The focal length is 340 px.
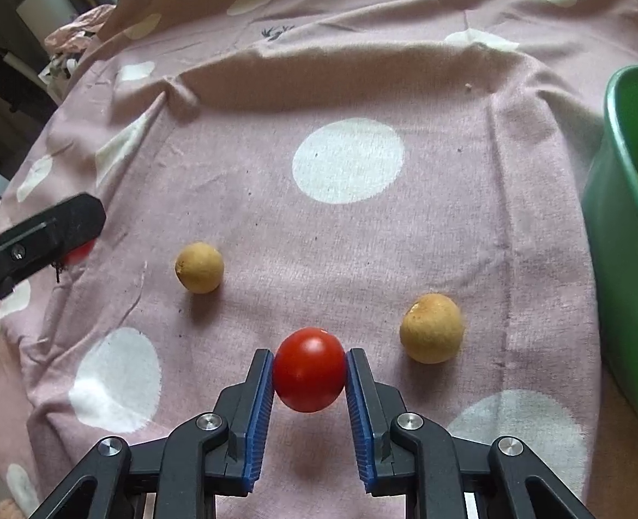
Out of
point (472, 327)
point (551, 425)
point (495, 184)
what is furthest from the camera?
point (495, 184)

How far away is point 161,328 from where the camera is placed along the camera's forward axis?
172 mm

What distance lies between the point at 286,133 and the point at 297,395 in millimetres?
174

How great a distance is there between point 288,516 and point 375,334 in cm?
8.7

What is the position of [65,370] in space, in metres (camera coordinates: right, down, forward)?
(-0.160, 0.068, 0.159)

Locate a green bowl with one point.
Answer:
(627,248)

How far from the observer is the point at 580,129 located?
0.478 feet

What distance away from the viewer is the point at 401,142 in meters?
0.193

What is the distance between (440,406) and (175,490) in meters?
0.107

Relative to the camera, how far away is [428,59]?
19.0cm

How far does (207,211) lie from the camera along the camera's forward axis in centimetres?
20.4

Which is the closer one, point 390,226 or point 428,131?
point 390,226

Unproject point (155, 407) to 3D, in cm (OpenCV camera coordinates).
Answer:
(-8.7, 7.8, 15.1)

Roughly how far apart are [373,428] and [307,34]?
28.5cm

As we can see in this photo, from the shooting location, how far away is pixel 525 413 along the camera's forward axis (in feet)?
0.324

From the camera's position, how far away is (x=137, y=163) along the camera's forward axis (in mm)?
218

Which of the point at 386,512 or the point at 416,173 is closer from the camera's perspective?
the point at 386,512

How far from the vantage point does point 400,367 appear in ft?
0.446
